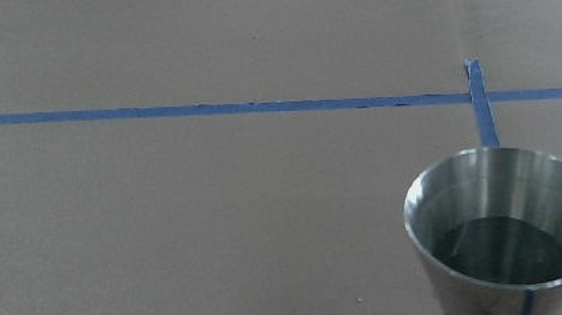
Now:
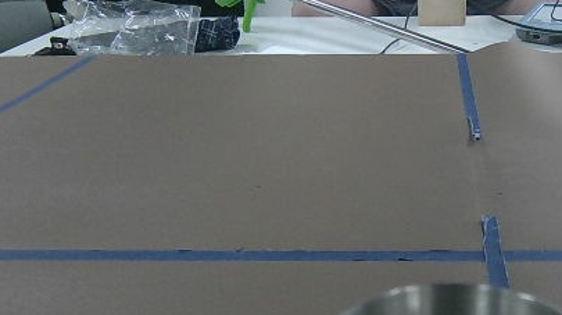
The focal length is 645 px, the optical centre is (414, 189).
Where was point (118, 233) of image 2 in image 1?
[135, 92]
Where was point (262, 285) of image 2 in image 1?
[281, 134]
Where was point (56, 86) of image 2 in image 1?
out of view
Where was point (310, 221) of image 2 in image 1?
[310, 71]
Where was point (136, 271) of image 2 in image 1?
[164, 127]
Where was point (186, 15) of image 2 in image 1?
out of view
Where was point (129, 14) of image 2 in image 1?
out of view
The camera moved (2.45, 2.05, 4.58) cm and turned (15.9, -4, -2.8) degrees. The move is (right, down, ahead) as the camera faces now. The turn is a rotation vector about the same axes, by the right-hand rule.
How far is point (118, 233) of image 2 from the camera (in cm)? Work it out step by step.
Match in image 1: (135, 92)
Lens distortion: small
Without the rotation = (135, 92) rotated by (-15.9, 4, 2.8) degrees = (189, 260)
Disparity in x = 189 - 118 = 71 px
Pixels from centre = 189 - 414 = -225 px
Depth = (focal length * move right - pixels from centre * move ahead) / disparity = (645 * 2.45 - (-225) * 4.58) / 71 = (1580.25 - (-1030.5)) / 71 = 2610.75 / 71 = 36.8 cm
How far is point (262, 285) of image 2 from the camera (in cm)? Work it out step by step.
Match in image 1: (281, 134)
Lens distortion: small
Without the rotation = (281, 134) rotated by (-15.9, 4, 2.8) degrees = (325, 309)
Disparity in x = 325 - 262 = 63 px
Pixels from centre = 325 - 414 = -89 px
Depth = (focal length * move right - pixels from centre * move ahead) / disparity = (645 * 2.45 - (-89) * 4.58) / 63 = (1580.25 - (-407.62)) / 63 = 1987.87 / 63 = 31.6 cm
